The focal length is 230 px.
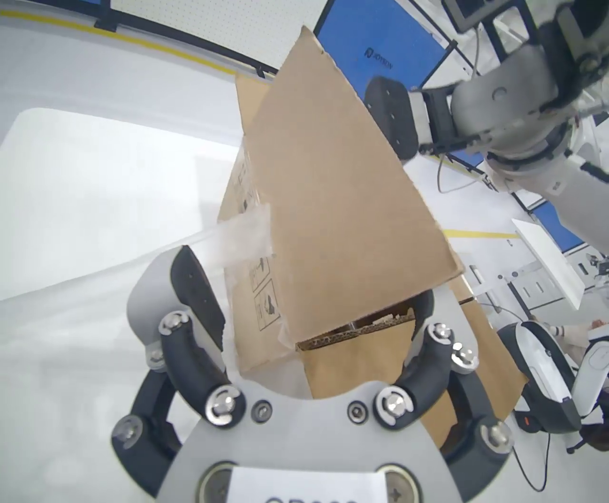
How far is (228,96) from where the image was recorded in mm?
1670

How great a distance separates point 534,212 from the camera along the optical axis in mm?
4493

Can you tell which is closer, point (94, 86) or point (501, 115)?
point (501, 115)

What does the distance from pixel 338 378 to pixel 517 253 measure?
14.689 feet

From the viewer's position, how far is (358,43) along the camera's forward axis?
2.035 meters

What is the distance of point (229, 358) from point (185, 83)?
1932mm

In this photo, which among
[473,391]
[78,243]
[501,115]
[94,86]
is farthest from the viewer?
[94,86]

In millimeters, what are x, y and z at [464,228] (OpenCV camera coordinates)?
(1872, -283, 2726)

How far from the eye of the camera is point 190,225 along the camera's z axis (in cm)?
34.6

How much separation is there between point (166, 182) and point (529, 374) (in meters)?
2.047

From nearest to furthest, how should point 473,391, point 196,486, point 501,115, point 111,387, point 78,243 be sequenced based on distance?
1. point 196,486
2. point 473,391
3. point 501,115
4. point 111,387
5. point 78,243

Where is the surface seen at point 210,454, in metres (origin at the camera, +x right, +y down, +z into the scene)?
(-0.025, 0.050, 0.053)

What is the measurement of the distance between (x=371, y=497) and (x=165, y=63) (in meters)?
2.245

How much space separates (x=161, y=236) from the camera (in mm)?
315

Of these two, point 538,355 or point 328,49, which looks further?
point 328,49

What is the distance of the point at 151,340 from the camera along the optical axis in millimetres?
81

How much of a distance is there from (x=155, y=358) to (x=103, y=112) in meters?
1.587

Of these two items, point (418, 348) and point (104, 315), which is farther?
point (104, 315)

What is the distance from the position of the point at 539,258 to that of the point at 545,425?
1076 mm

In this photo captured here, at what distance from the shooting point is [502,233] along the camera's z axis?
3.435m

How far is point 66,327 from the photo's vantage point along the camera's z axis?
0.715ft

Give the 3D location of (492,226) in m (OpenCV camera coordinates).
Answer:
(2.761, -0.381, 3.357)

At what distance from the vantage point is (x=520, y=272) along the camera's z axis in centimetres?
132.8
